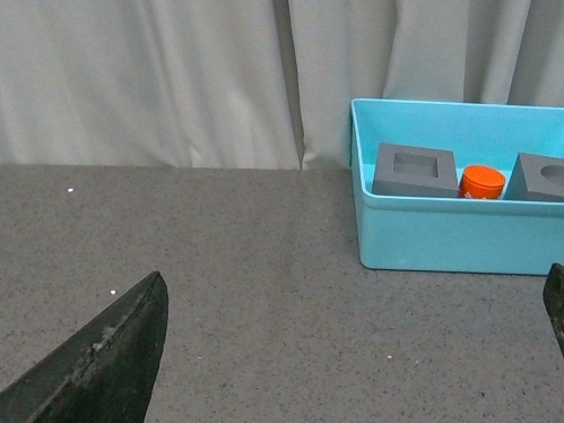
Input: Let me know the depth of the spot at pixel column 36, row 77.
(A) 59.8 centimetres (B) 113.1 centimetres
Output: A
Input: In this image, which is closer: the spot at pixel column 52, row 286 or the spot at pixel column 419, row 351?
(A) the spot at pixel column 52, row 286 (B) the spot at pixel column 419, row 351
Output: B
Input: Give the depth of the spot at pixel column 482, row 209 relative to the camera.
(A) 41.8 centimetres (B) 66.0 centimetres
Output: A
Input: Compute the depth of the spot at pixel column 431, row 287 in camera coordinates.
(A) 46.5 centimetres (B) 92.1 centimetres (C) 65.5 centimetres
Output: A
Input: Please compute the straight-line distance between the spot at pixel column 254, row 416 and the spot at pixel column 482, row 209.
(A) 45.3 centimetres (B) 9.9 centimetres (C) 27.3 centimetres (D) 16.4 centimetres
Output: C
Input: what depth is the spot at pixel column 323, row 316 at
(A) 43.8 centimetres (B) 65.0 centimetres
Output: A
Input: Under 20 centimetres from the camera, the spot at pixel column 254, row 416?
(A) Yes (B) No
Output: B
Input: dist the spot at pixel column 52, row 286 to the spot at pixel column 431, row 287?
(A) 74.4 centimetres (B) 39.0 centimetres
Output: B
